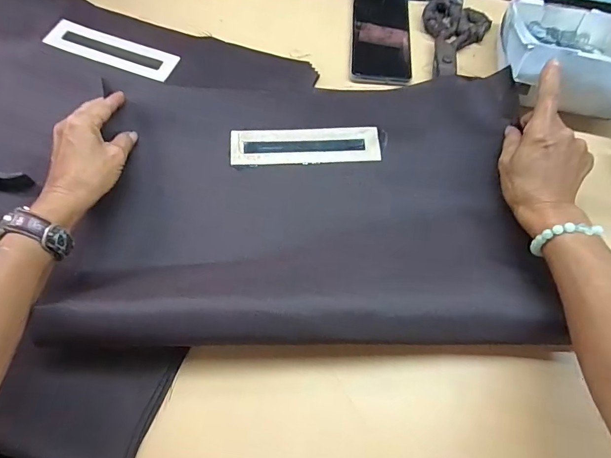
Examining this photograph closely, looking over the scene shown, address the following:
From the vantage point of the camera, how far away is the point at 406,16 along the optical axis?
492 millimetres

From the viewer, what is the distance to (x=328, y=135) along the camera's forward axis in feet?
1.37

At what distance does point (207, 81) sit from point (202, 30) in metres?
0.10

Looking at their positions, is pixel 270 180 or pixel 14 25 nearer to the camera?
pixel 270 180

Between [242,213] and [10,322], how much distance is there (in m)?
0.20

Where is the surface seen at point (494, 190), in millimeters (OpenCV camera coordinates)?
(181, -38, 376)

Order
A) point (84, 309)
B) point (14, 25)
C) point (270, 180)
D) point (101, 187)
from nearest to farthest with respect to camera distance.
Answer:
1. point (84, 309)
2. point (101, 187)
3. point (270, 180)
4. point (14, 25)

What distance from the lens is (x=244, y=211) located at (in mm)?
391

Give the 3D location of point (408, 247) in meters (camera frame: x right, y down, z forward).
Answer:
(0.096, 0.016, 0.366)

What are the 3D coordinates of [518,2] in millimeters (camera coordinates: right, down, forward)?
(251, -268, 454)

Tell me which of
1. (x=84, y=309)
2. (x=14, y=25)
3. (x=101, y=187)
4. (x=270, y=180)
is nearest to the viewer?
(x=84, y=309)

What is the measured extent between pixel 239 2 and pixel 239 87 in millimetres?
159

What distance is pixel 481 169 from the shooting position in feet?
1.27

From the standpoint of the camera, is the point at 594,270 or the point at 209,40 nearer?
the point at 594,270

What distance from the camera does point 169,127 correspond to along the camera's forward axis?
0.41 m

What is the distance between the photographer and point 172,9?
49.8 cm

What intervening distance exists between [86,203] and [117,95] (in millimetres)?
130

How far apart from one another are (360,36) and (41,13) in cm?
38.7

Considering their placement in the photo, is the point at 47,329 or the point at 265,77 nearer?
the point at 47,329

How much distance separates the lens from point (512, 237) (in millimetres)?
354

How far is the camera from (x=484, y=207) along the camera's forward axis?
36.8 centimetres

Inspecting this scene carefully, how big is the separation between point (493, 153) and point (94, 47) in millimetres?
464

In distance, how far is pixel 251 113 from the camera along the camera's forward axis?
0.42 metres
